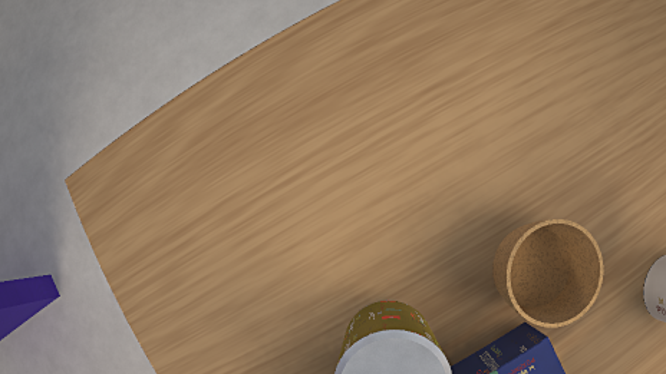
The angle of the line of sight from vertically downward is 7 degrees.
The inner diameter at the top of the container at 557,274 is 3.0 inches.
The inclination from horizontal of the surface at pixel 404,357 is 0 degrees.
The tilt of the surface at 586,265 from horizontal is 87 degrees.
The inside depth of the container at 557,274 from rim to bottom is 1.9 inches.
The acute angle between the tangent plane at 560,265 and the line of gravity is 90 degrees.
